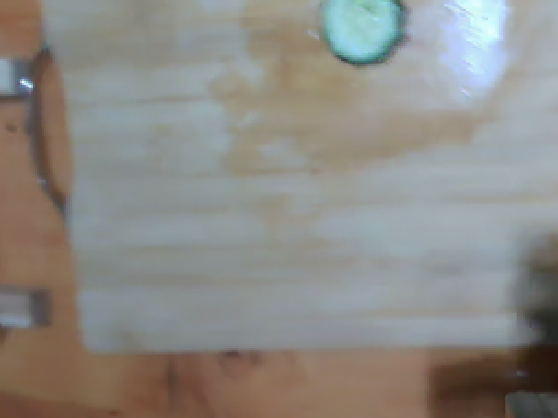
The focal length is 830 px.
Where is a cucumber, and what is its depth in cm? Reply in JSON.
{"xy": [361, 23], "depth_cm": 39.3}
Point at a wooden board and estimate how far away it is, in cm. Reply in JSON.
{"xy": [347, 218], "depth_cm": 42.2}
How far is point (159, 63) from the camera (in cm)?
42.6
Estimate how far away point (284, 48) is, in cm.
41.5
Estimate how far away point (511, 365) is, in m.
0.43
